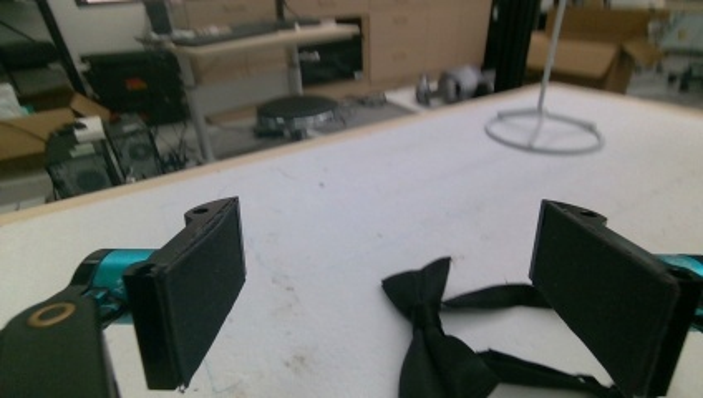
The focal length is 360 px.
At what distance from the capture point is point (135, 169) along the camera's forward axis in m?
1.417

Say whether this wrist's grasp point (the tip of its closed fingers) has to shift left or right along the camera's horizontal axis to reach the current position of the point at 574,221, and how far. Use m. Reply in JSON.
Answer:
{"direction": "right", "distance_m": 0.043}

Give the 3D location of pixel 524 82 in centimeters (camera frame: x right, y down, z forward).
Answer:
(104.4, -70.6, 216.1)

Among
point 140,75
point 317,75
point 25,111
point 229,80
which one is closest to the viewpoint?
point 229,80

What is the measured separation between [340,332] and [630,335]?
0.163m

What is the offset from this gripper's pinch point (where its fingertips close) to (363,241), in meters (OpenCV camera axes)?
(0.000, 0.025, 0.167)

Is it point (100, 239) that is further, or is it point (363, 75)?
point (363, 75)

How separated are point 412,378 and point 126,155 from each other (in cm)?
153.8

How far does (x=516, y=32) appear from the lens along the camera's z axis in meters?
2.048

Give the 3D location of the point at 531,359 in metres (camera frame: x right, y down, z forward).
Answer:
(0.095, 0.085, 0.190)

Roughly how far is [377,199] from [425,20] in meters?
3.042

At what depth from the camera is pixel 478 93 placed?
7.636ft

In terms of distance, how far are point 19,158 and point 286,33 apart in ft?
4.756

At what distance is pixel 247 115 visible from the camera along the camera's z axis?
244.1cm

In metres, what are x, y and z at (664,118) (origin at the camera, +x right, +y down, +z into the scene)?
(0.428, -0.110, 0.489)

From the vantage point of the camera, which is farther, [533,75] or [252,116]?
[252,116]

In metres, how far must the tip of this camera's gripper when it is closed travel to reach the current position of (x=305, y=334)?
0.124

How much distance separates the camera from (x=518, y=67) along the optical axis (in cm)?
209.7

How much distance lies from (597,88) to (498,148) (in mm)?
1728

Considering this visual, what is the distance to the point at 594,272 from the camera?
7.6 centimetres

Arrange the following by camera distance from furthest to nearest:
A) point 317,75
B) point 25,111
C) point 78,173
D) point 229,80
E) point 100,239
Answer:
point 317,75 → point 25,111 → point 229,80 → point 78,173 → point 100,239

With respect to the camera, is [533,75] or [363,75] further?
[363,75]

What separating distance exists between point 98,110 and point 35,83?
38.4cm

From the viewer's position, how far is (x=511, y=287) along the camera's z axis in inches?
8.67

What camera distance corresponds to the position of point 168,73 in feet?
7.480

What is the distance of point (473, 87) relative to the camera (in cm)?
227.8

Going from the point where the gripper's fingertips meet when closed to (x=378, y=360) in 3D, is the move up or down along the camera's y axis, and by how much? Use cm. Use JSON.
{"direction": "down", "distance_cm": 7.9}
